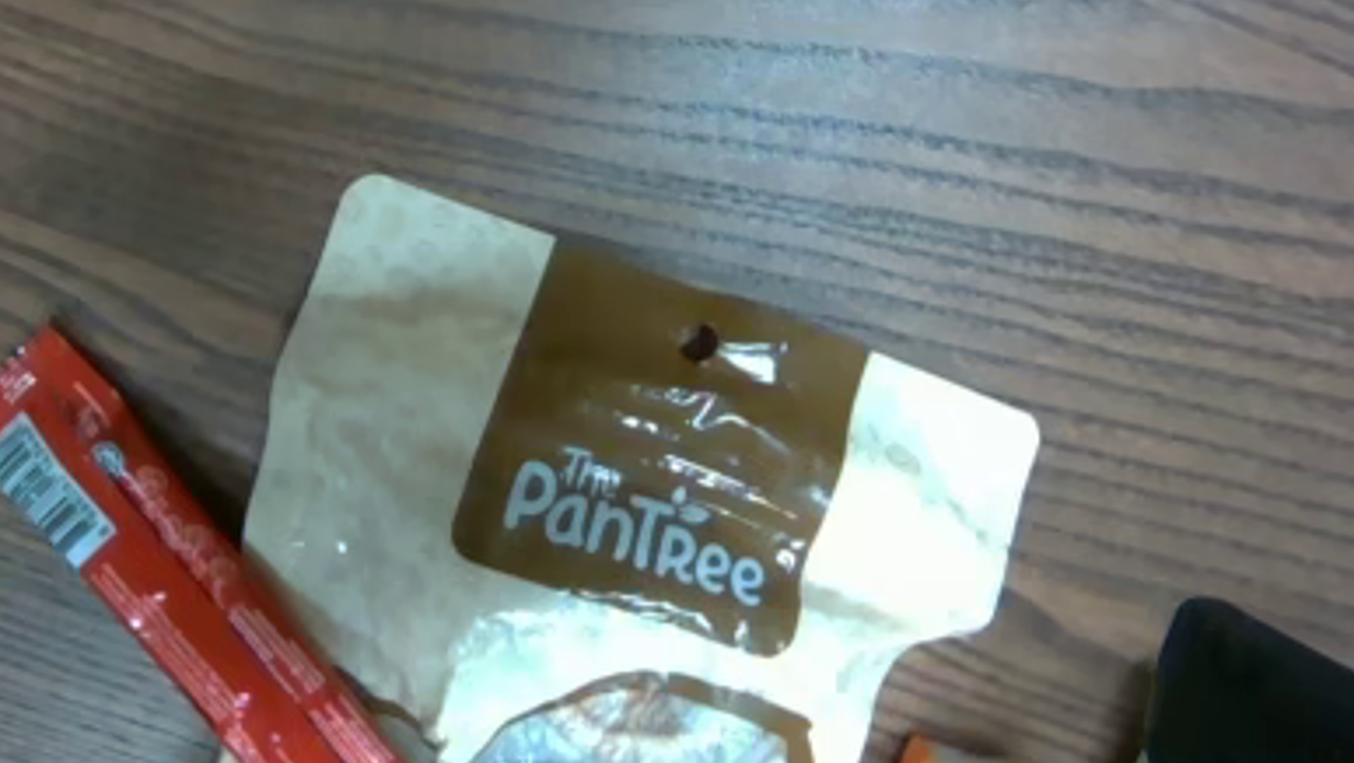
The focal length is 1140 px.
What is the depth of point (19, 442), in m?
0.233
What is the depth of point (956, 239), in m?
0.236
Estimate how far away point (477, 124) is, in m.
0.230
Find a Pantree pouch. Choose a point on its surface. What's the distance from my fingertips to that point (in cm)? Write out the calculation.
Where the fingertips would meet: pixel (520, 665), depth ≈ 9.5 cm
Pantree pouch: pixel (624, 509), depth ≈ 22.0 cm
Ahead = object depth − fingertip depth = 22.0 − 9.5 = 12.5 cm
Right of the fingertips ≈ 1.9 cm
Down from the fingertips ≈ 1.4 cm
Straight-line distance = √(ahead² + right² + down²) = √(12.5² + 1.9² + 1.4²) = 12.7 cm
